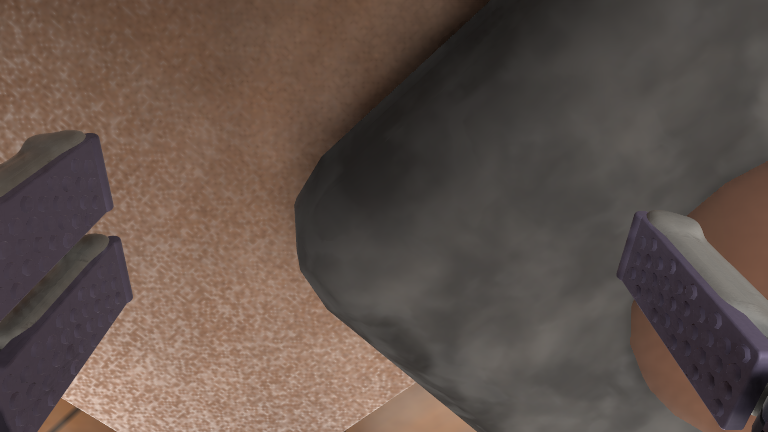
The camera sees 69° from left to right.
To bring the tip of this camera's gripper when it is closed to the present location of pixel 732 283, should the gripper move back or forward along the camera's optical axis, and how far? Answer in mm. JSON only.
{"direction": "back", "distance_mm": 30}

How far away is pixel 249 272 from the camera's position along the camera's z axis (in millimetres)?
422

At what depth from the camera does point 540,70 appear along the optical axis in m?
0.24

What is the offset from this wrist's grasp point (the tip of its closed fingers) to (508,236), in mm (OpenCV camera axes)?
(62, 6, 133)

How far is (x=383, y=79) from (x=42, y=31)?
0.21 m

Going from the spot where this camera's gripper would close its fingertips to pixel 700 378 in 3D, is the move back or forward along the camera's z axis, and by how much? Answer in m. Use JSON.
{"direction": "back", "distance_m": 0.030}

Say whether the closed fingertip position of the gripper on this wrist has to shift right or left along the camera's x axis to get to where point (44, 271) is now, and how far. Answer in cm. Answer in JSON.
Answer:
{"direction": "left", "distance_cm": 6.1}

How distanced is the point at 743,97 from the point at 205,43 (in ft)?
0.95

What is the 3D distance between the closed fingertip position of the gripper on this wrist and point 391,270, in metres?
0.15

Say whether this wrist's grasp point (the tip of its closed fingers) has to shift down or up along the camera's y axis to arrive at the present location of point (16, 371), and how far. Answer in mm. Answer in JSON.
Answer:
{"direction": "down", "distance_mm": 24}

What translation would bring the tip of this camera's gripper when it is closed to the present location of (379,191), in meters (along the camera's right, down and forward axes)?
(0.000, -0.016, 0.141)

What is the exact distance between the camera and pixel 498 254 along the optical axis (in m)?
0.27

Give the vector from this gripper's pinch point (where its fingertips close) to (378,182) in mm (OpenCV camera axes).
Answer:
(0, -20, 141)

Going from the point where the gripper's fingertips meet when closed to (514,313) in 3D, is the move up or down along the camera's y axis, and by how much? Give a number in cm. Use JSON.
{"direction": "down", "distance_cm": 4.7}

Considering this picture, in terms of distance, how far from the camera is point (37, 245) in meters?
0.10

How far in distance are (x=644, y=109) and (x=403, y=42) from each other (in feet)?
0.52

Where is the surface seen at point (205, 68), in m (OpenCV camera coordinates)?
(-0.113, -0.093, 0.350)

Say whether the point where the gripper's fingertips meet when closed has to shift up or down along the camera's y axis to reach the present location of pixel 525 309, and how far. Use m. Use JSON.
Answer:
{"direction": "down", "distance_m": 0.044}

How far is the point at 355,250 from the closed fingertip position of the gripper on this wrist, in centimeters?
14.7

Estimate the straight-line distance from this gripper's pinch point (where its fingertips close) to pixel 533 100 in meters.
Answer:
0.14
